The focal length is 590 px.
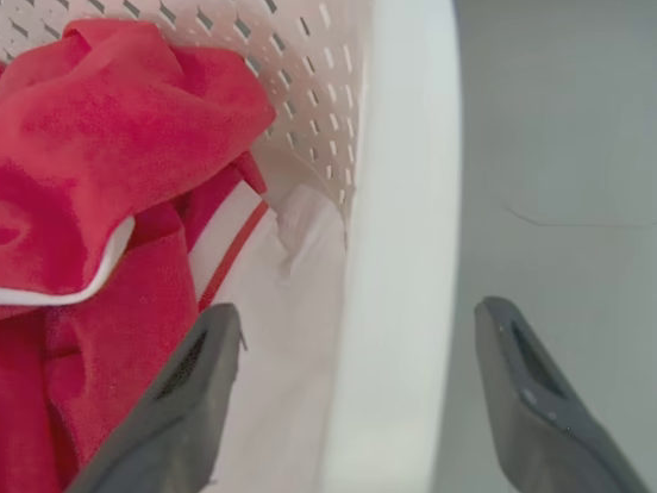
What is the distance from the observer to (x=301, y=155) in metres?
0.201

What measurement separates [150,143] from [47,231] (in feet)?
0.114

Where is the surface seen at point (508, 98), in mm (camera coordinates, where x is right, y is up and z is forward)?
(76, 62, 246)

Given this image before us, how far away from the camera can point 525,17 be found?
25.6cm

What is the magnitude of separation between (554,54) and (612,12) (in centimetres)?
3.3

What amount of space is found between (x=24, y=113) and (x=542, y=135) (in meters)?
0.188

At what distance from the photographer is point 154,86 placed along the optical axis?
0.534 ft

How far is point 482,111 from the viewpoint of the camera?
0.245 metres

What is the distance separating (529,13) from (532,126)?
5.5cm

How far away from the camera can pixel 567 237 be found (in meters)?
0.226

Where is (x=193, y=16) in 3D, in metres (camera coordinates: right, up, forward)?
(-0.042, 0.071, 0.184)

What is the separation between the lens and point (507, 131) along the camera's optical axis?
0.242m

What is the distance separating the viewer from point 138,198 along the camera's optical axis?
0.153 m

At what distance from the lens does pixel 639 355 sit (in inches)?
8.25

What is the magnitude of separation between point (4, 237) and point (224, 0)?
0.300ft

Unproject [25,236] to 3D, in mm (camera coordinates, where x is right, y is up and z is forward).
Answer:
(-76, 3, 150)

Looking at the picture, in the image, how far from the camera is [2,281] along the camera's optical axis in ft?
0.472
